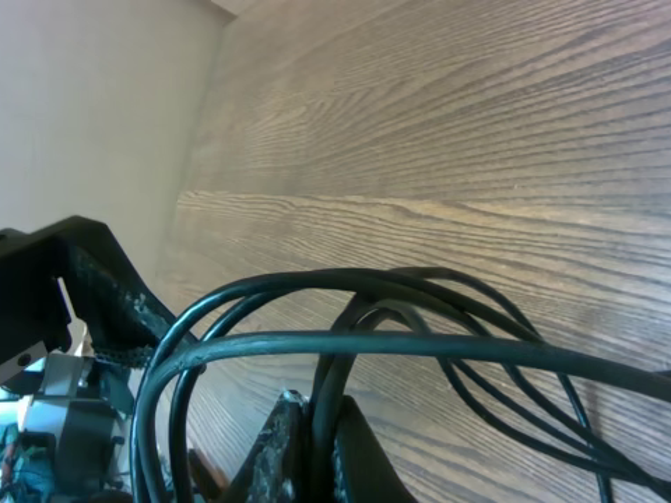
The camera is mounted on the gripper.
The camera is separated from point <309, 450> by 7 centimeters.
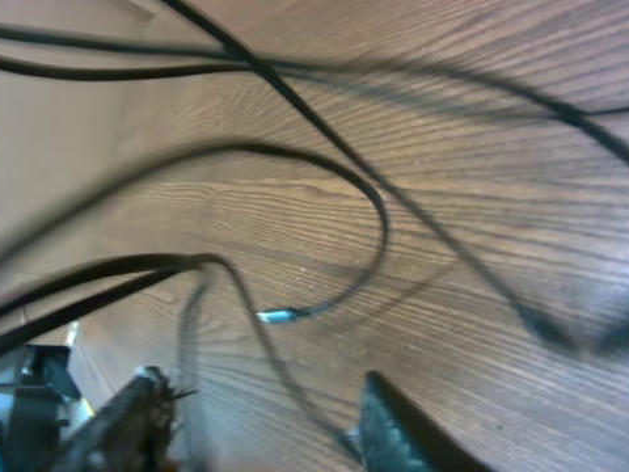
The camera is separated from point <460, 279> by 28 centimeters.
